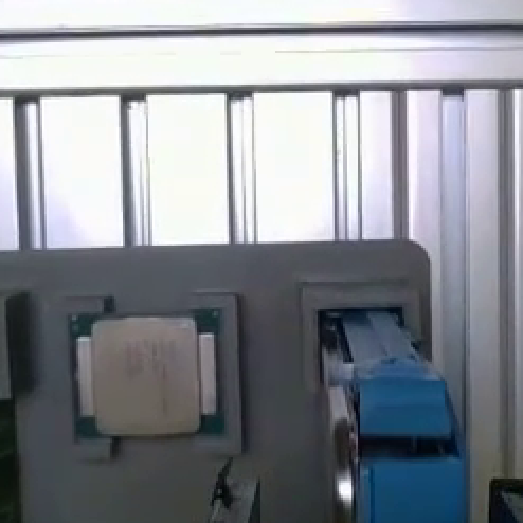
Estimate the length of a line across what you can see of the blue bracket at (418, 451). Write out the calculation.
True size ≈ 2.1 cm
Opposite edges: (362, 457), (463, 448)
Apparent size = √((463 - 362)² + (457 - 448)²) = 101 px
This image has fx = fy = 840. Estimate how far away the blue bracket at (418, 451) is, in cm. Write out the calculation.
Depth = focal length · true size / apparent size = 840 · 2.1 / 101 = 17.5 cm
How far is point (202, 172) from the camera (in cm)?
31.7
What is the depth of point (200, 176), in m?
0.32
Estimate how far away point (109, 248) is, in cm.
30.7
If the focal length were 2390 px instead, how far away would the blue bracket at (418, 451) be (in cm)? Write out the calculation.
Depth = focal length · true size / apparent size = 2390 · 2.1 / 101 = 49.7 cm
